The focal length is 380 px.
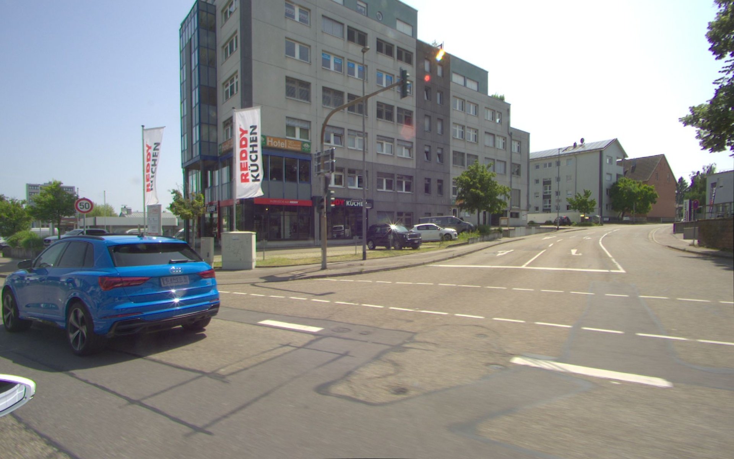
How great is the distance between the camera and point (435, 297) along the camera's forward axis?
9302 mm

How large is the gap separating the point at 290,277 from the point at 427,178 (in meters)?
28.7

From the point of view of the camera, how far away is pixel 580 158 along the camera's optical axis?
227ft

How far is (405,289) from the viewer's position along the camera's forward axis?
10624 mm

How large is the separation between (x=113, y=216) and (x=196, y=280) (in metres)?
59.8

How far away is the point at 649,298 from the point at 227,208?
29986 millimetres

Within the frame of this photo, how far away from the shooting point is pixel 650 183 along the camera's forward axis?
76869 millimetres

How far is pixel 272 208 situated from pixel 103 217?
38890 millimetres

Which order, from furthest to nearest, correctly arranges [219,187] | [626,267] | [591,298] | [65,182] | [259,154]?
[219,187] > [65,182] > [259,154] > [626,267] > [591,298]

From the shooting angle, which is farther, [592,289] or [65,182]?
[65,182]

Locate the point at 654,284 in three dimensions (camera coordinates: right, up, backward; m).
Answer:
(8.45, -1.36, -11.05)

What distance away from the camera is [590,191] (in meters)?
68.0

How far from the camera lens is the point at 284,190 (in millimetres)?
29640

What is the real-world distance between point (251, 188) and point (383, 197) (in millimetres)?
19641

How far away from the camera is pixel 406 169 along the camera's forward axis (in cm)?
3797

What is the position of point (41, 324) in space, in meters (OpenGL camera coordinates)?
(-5.35, -1.40, -6.16)

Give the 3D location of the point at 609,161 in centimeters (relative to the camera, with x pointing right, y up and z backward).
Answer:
(4430, 1320, -6876)

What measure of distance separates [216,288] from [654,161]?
323ft

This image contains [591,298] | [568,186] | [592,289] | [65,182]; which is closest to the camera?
[591,298]

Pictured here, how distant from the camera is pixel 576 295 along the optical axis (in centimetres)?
932

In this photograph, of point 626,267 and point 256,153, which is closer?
point 626,267

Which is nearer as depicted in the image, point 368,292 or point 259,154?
point 368,292

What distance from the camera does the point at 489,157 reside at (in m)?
47.0
